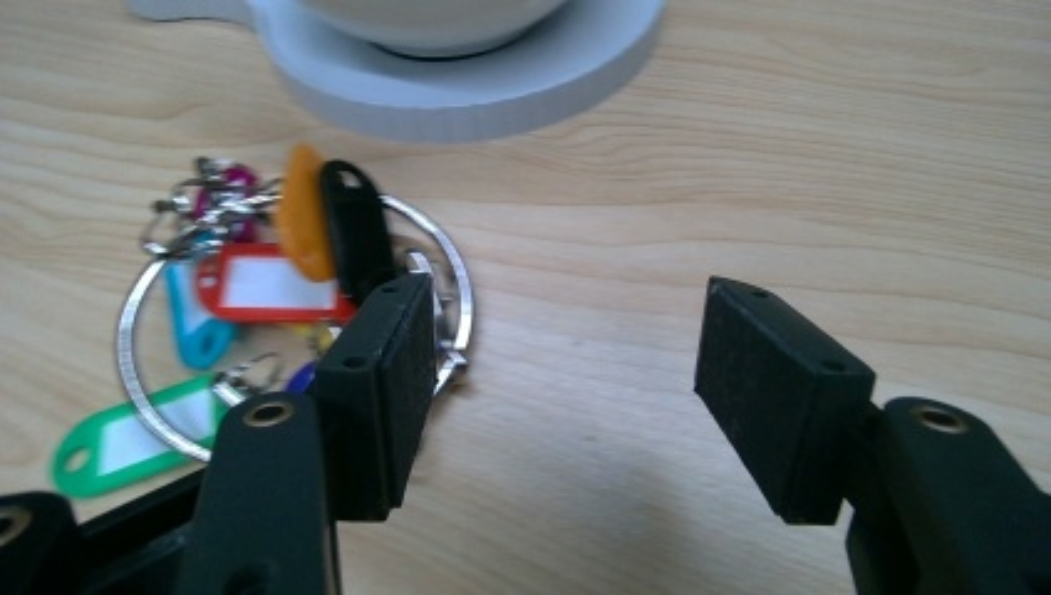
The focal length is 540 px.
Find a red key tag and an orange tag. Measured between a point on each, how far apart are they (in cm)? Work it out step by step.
Red key tag: pixel (254, 291), depth: about 14.1 cm
Orange tag: pixel (301, 226), depth: about 13.2 cm
Gap across the image: about 2.2 cm
Depth gap = 14.1 - 13.2 = 0.9 cm
Total distance = sqrt(gap across the image^2 + depth gap^2) = sqrt(2.2^2 + 0.9^2) = 2.4 cm
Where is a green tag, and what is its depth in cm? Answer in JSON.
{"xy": [110, 452], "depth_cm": 13.1}
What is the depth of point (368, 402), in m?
0.07
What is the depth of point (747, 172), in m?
0.18
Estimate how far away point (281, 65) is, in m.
0.20
